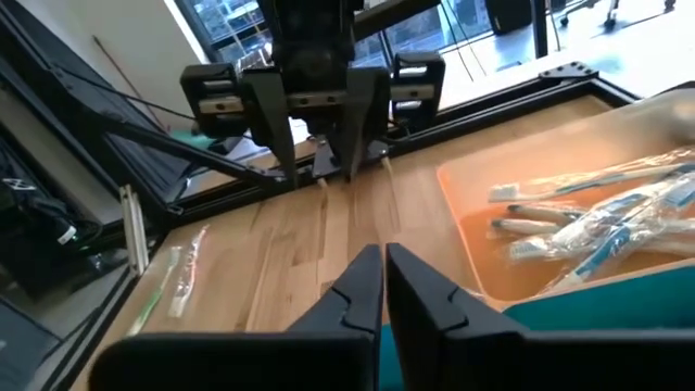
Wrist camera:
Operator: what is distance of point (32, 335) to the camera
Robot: Depth: 73.1 in.
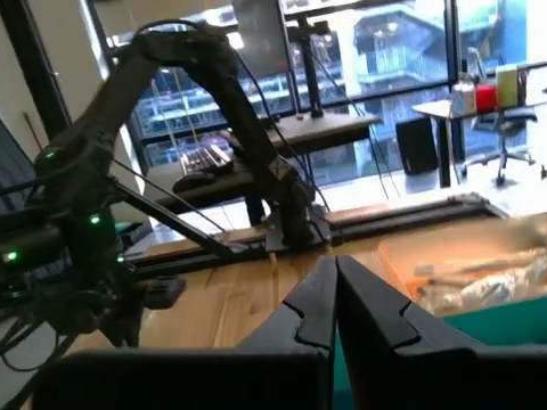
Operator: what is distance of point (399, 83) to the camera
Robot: Depth: 134.7 in.
